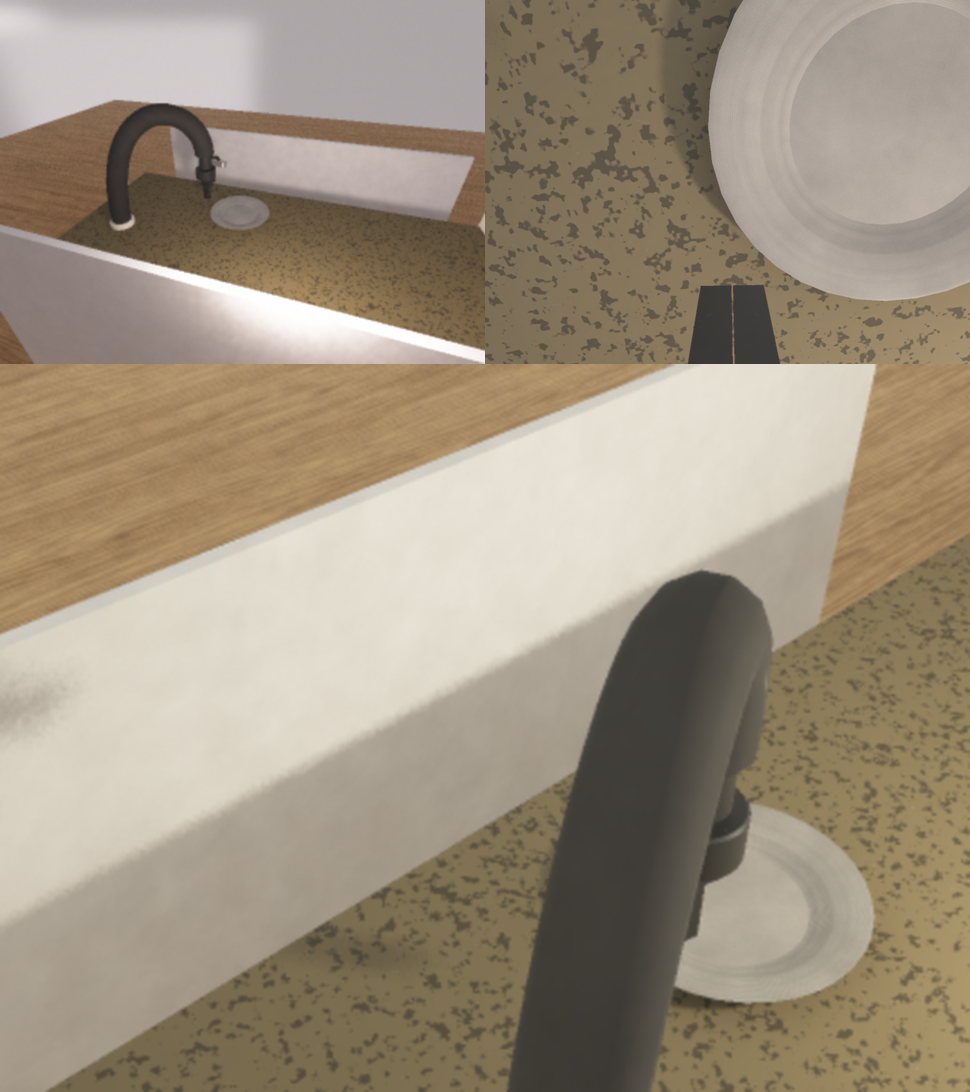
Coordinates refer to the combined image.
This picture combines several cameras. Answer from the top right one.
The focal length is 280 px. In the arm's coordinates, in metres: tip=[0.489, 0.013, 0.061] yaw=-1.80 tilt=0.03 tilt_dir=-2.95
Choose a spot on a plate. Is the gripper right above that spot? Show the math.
Plate: pixel (849, 141)
Where the gripper would land: (729, 224)
Gap right in the picture ≈ 0.079 m
Gap up in the picture ≈ 0.057 m
Picture right, in the arm's axes = (cos(yaw), sin(yaw)) = (cos(-1.80), sin(-1.80)) = (-0.227, -0.974)
Picture up, in the arm's axes = (-sin(yaw), cos(yaw)) = (0.974, -0.227)
Move = gap right × picture right + gap up × picture up = 0.079 × (-0.227, -0.974) + 0.057 × (0.974, -0.227) = (0.038, -0.090) m
New position = tip + move = (0.489, 0.013) + (0.038, -0.090) = (0.527, -0.077) m
Distance to move = √(0.038² + (-0.090)²) = 0.098 m
Lined up (within 0.02 m)? 0.098 ≥ 0.02, so no
